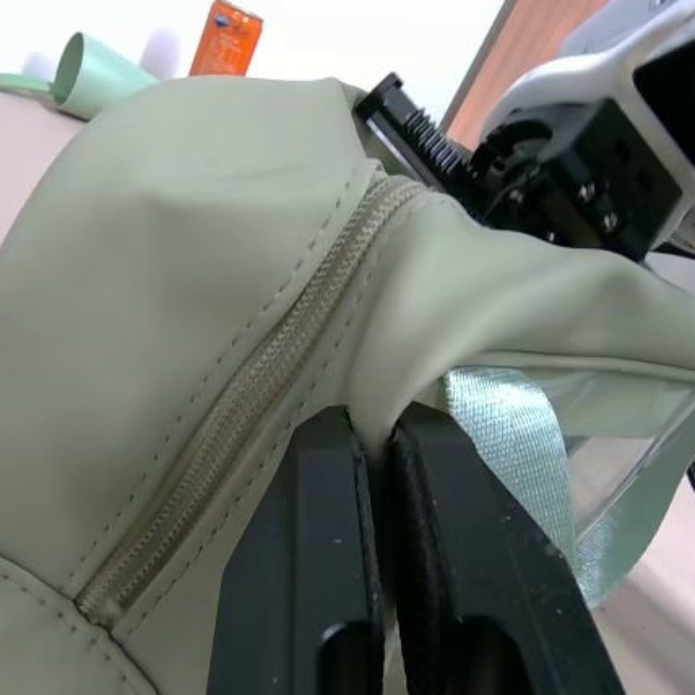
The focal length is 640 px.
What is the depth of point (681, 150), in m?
0.16
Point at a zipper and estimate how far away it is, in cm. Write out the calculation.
Location: (265, 377)
Edges: (95, 620), (403, 178)
Apparent size = sqrt((403 - 95)**2 + (620 - 178)**2) = 539 px
Physical size ~ 9.5 cm
Depth = focal length * physical size / apparent size = 640 * 9.5 / 539 = 11.3 cm
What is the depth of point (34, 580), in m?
0.12
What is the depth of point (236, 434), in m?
0.11
